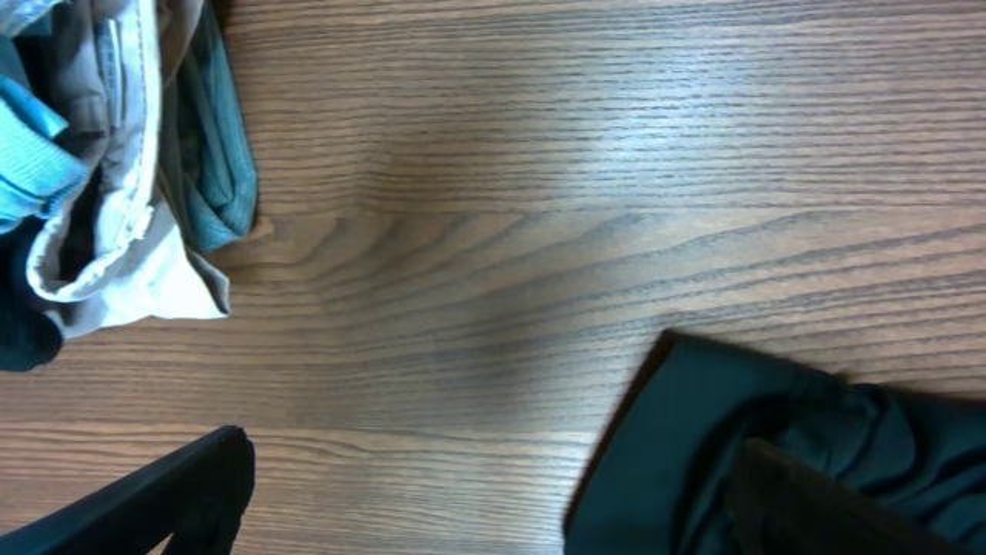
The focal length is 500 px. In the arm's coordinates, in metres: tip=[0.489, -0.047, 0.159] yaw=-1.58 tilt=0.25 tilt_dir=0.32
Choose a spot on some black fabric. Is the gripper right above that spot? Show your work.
Black fabric: pixel (28, 332)
Going straight down, the gripper lands at: (519, 276)
Offset right in the image ≈ -0.183 m
Offset up in the image ≈ -0.009 m
Image right, in the arm's axes = (cos(yaw), sin(yaw)) = (cos(-1.58), sin(-1.58)) = (-0.009, -1.000)
Image up, in the arm's axes = (-sin(yaw), cos(yaw)) = (1.000, -0.009)
Move = offset right * image right + offset up * image up = -0.183 * (-0.009, -1.000) + (-0.009) * (1.000, -0.009) = (-0.007, 0.183) m
Goal = tip + move = (0.489, -0.047) + (-0.007, 0.183) = (0.482, 0.136) m
Length of the move = sqrt((-0.007)^2 + 0.183^2) = 0.183 m
Lined up (within 0.02 m)? 0.183 >= 0.02, so no
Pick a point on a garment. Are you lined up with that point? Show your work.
Garment: pixel (895, 441)
Going straight down, the gripper lands at: (519, 276)
Offset right in the image ≈ 0.180 m
Offset up in the image ≈ -0.069 m
Image right, in the arm's axes = (cos(yaw), sin(yaw)) = (cos(-1.58), sin(-1.58)) = (-0.009, -1.000)
Image up, in the arm's axes = (-sin(yaw), cos(yaw)) = (1.000, -0.009)
Move = offset right * image right + offset up * image up = 0.180 * (-0.009, -1.000) + (-0.069) * (1.000, -0.009) = (-0.071, -0.179) m
Goal = tip + move = (0.489, -0.047) + (-0.071, -0.179) = (0.418, -0.226) m
Length of the move = sqrt((-0.071)^2 + (-0.179)^2) = 0.193 m
Lined up (within 0.02 m)? 0.193 >= 0.02, so no
